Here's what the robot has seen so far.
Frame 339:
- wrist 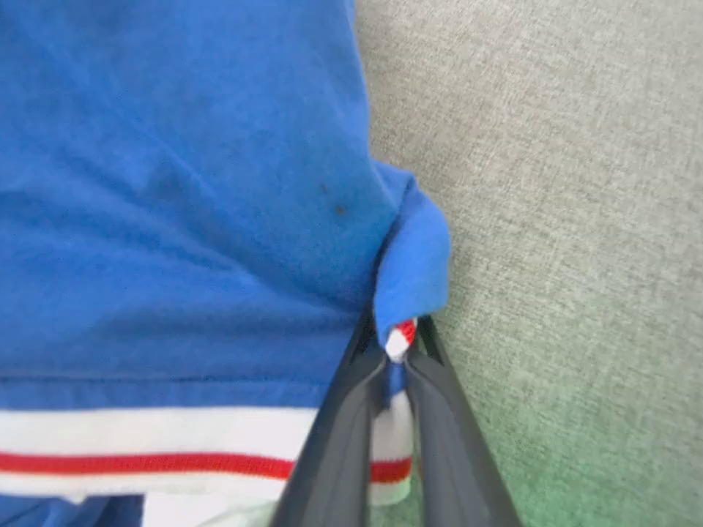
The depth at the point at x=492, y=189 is 0.112 meters.
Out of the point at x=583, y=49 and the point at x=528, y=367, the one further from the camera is the point at x=583, y=49.
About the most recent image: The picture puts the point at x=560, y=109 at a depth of 0.119 meters.
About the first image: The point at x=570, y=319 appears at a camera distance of 0.098 meters.
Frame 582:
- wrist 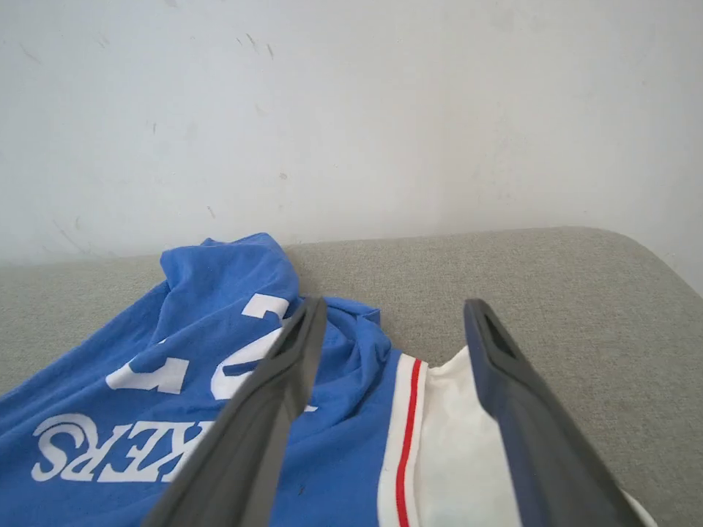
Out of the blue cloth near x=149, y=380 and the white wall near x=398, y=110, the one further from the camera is the white wall.
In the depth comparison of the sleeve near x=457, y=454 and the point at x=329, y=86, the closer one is the sleeve near x=457, y=454.
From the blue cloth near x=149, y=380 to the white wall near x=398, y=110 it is 0.379 meters.
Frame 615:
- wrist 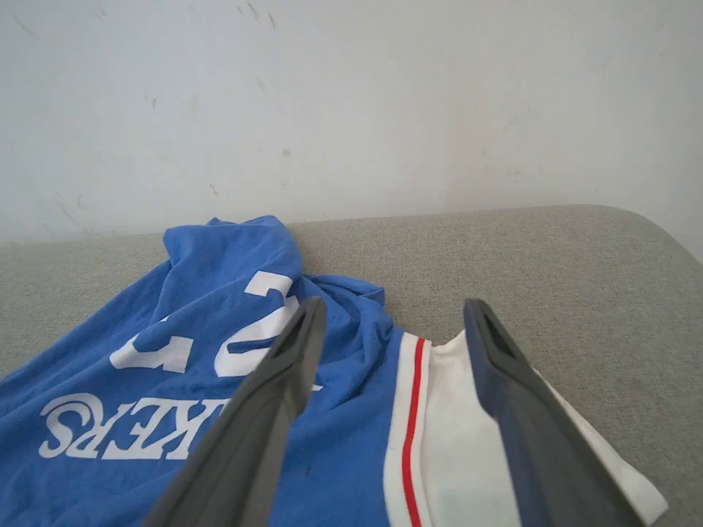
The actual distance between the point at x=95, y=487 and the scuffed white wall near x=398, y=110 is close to 0.442 meters.
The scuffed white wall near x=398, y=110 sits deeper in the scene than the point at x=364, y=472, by 0.260 meters.
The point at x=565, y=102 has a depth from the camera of 0.412 meters.
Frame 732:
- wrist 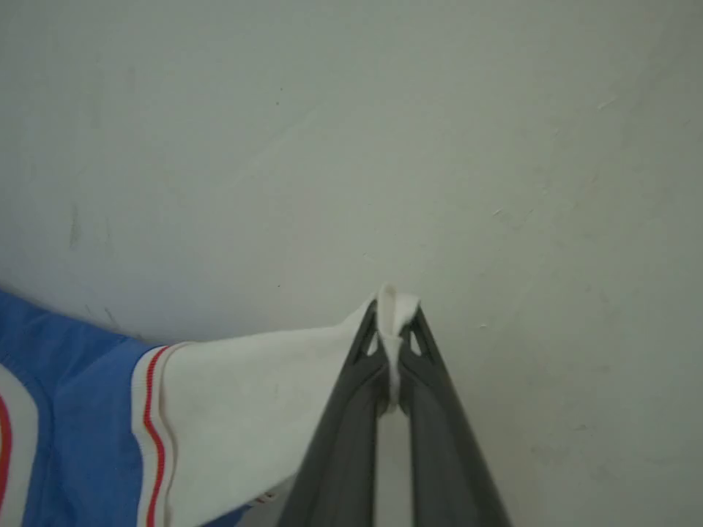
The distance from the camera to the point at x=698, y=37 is 0.110 meters.
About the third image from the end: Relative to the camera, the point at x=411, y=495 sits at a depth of 0.183 meters.
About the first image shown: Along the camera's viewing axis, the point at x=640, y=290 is 0.098 meters out.
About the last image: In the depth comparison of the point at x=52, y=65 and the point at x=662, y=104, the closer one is the point at x=662, y=104.
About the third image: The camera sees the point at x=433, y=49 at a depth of 0.400 meters.
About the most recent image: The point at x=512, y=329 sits 0.174 meters from the camera.
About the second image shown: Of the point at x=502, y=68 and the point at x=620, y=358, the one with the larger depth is the point at x=502, y=68.
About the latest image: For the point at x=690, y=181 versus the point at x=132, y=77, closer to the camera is the point at x=690, y=181.
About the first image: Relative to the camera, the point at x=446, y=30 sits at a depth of 0.136 meters.
